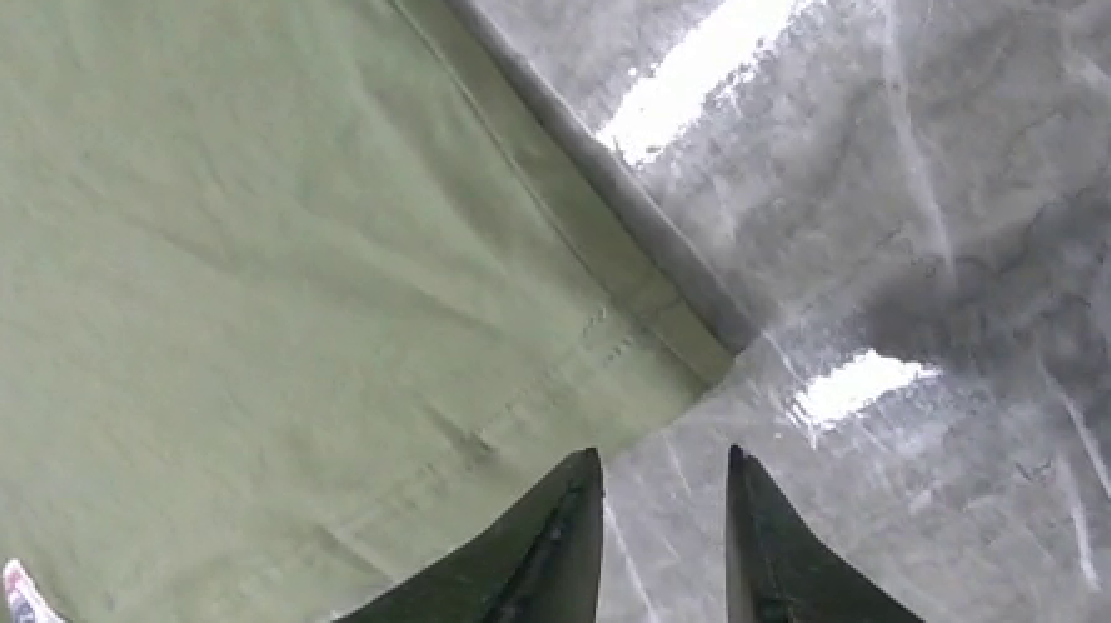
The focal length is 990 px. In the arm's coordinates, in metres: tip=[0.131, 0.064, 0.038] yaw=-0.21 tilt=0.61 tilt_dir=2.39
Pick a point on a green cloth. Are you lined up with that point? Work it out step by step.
Green cloth: at (256, 296)
Where the gripper would land, going straight down: (757, 376)
Error right in the image ≈ -0.136 m
Error up in the image ≈ -0.022 m (measured in the arm's xy plane; from this camera angle, the point appears above the landing spot)
Image right, in the arm's axes = (cos(yaw), sin(yaw)) = (cos(-0.21), sin(-0.21)) = (0.978, -0.208)
Image up, in the arm's axes = (-sin(yaw), cos(yaw)) = (0.208, 0.978)
Move = error right * image right + error up * image up = -0.136 * (0.978, -0.208) + (-0.022) * (0.208, 0.978) = (-0.138, 0.007) m
New position = tip + move = (0.131, 0.064) + (-0.138, 0.007) = (-0.007, 0.071) m
Length of the move = sqrt((-0.138)^2 + 0.007^2) = 0.138 m
Lined up (within 0.02 m)? 0.138 >= 0.02, so no
